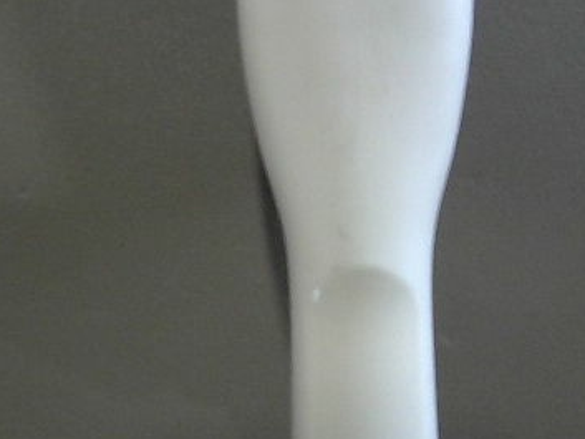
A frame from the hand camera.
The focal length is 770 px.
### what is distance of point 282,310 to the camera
193mm

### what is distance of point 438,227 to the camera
188mm

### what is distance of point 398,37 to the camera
131mm

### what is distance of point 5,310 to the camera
194mm

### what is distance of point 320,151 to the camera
132mm

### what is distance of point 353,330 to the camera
136mm

